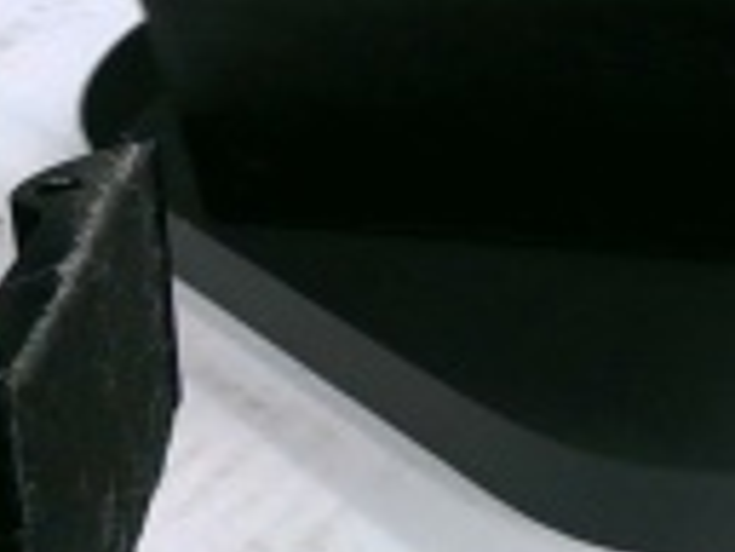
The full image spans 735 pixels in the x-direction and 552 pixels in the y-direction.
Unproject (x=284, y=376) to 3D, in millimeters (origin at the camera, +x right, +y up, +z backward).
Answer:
(-22, -26, -328)

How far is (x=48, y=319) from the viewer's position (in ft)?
0.27

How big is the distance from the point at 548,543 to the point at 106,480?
0.645 ft

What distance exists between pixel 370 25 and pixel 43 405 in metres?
0.25

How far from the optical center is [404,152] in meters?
0.34

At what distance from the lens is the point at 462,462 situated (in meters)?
0.29

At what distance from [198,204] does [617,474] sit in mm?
184

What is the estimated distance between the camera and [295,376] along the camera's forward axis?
32.7cm

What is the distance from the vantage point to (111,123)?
419 millimetres

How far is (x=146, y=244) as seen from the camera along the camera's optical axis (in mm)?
106

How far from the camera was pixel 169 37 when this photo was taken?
1.126ft

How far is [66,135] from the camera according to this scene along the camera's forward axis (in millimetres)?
441

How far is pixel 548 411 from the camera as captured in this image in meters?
0.30

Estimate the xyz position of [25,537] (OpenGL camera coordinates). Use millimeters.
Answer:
(-21, -16, -76)

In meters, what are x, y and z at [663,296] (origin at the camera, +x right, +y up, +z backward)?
(0.079, -0.005, -0.329)

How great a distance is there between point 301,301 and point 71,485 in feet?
0.73
